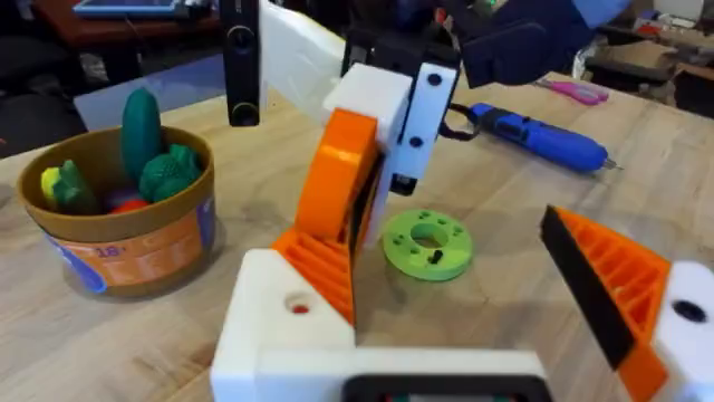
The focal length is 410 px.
Find the distance between the screwdriver near <536, 132> and the camera. In centimetres, please. Number only. Answer: 57.8
Distance of the holder near <455, 247> relative to the spot at <455, 332> in centimetres? Number only. Answer: 8.7
From the camera, how far is the spot at <85, 85> in centimetres? Number only. Answer: 222.7
Between the holder near <455, 247> and the spot at <668, 199>, which is at greater depth? Answer: spot at <668, 199>
Tell me the distance from the viewpoint to the spot at <505, 373>. In centimetres, please. Number only. Answer: 8.3
